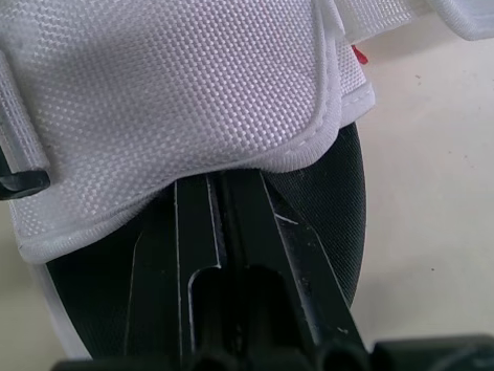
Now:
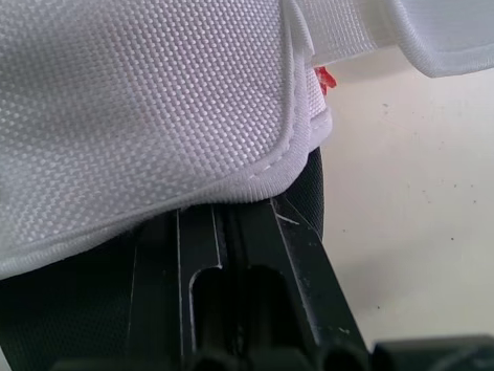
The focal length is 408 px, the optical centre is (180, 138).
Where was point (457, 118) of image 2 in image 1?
out of view
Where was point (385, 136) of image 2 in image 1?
[425, 106]
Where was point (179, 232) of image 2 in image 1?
on the gripper
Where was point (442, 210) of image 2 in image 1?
[487, 173]
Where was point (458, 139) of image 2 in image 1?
out of view
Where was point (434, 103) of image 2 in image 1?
[470, 72]
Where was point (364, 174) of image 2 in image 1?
[408, 142]
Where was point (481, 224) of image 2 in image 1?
out of view
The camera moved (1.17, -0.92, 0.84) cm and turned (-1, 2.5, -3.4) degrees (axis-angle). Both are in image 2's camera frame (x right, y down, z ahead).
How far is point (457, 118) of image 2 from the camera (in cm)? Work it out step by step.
Match in image 1: out of view, so can't triangulate
Depth by eye: about 16.5 cm
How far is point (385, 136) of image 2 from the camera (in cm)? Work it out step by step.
Match in image 1: (425, 106)
Lens distortion: small
Without the rotation = (425, 106) rotated by (1, -2.5, 3.4) degrees = (403, 113)
Shift in y = 113 - 136 = -23 px
Pixels from centre = 113 - 138 = -25 px
Depth = (focal length * move down - pixels from centre * move ahead) / shift = (408 * (-0.92) - (-25) * 0.84) / (-23) = (-375.36 - (-21)) / (-23) = -354.36 / (-23) = 15.4 cm
